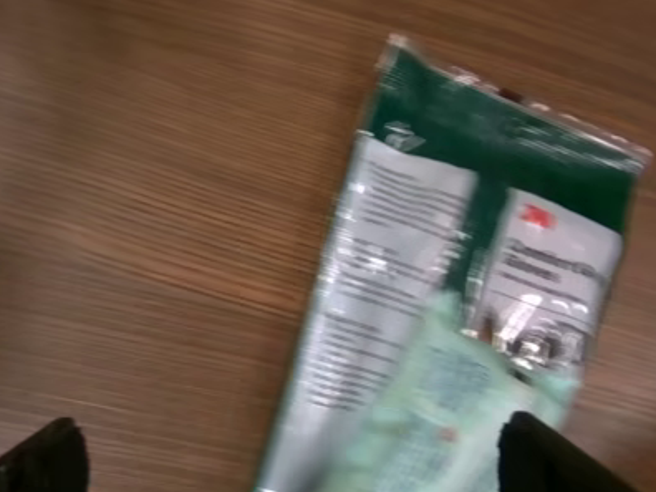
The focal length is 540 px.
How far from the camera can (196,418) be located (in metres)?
0.227

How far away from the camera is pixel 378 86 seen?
0.242 metres

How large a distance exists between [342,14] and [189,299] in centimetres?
14.8

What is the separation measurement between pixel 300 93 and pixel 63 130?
4.11 inches

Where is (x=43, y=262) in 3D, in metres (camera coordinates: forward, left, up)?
(0.218, 0.119, -0.007)

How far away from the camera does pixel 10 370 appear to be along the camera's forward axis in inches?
8.39

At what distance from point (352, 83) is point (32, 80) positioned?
0.458ft

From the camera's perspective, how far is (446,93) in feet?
0.819

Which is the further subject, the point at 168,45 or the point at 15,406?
the point at 168,45

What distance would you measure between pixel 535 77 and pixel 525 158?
4.6cm

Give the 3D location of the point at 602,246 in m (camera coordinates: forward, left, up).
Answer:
(0.256, -0.126, 0.000)

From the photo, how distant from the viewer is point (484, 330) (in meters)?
0.242

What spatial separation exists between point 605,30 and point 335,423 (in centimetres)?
23.3

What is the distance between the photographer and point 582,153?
264mm

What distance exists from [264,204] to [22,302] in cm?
11.0

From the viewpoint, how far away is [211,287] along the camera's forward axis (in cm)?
23.1

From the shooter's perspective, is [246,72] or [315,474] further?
[246,72]

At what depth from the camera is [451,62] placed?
0.855ft

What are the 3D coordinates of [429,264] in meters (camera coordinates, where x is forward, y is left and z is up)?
(0.237, -0.044, -0.008)

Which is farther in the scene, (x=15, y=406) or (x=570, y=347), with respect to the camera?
(x=570, y=347)

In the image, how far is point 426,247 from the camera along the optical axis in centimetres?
23.7
